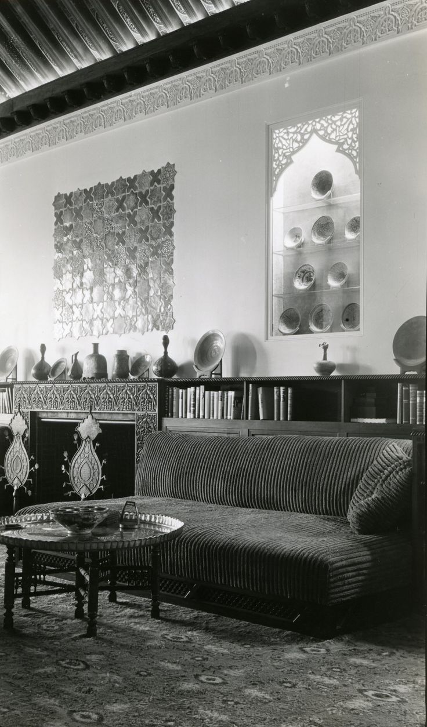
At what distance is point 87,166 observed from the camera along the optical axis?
7.47 m

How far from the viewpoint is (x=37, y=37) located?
7.19 m

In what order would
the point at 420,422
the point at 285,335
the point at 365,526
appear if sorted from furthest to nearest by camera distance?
the point at 285,335, the point at 420,422, the point at 365,526

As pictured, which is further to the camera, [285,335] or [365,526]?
[285,335]

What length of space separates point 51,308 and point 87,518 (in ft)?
14.7

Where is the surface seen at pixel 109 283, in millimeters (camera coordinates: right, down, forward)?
(-990, -768, 7180)

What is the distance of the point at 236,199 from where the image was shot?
6.19 m

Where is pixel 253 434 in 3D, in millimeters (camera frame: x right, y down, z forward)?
(299, 527, 5566)

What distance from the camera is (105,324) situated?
283 inches

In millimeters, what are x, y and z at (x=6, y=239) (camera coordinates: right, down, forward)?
(-2303, -1386, 8367)

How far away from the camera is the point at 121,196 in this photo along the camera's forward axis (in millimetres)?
7113

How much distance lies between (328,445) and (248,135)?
9.32ft

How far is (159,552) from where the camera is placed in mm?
4039

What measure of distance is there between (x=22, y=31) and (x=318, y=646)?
6.33m

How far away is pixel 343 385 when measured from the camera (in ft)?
16.8

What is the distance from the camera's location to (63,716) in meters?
2.59

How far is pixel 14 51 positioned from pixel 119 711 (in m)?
6.69

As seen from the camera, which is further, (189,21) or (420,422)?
(189,21)

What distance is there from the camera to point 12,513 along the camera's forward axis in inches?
294

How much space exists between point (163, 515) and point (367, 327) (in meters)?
2.03

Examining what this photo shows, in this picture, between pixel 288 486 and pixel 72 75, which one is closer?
pixel 288 486

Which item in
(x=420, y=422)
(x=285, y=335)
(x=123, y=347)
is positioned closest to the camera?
(x=420, y=422)

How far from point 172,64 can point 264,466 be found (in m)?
3.61
